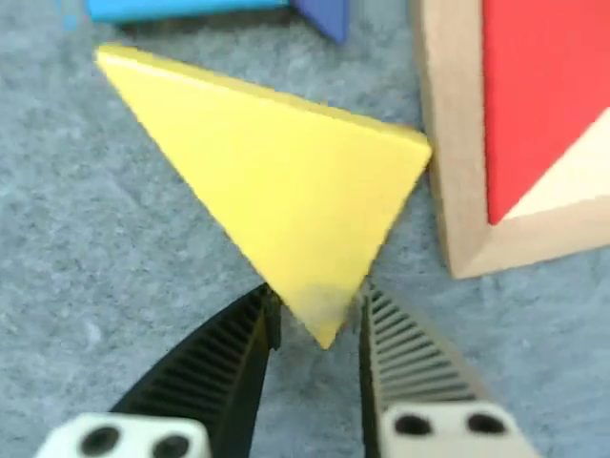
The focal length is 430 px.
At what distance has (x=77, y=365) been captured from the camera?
141 mm

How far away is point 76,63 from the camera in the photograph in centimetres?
9.1

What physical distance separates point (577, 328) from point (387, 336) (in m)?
0.070

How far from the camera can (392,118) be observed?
0.097 m

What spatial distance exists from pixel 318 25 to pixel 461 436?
7.7 centimetres

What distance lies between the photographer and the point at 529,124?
0.090m

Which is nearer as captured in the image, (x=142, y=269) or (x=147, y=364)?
(x=142, y=269)

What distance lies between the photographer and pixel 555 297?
123 mm

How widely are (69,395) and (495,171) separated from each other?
15.3 centimetres

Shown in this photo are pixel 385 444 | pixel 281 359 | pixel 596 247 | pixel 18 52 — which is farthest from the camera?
pixel 281 359

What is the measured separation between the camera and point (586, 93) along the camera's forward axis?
0.087 metres

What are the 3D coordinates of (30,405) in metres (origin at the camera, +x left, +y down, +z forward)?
(0.100, 0.063, 0.156)

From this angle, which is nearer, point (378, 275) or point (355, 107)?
point (355, 107)

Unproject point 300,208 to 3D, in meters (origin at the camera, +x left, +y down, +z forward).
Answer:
(0.001, -0.006, 0.104)

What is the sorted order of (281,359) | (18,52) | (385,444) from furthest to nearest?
1. (281,359)
2. (18,52)
3. (385,444)

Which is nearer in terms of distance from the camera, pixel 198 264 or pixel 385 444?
pixel 385 444

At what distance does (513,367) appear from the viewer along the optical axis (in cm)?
13.9

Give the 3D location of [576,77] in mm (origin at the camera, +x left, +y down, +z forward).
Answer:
(-54, -31, 86)

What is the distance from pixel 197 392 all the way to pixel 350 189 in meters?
0.055

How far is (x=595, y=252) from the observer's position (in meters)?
0.115

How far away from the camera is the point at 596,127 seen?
0.093 m

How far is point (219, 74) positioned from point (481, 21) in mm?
53

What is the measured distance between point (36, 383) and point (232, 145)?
0.116 metres
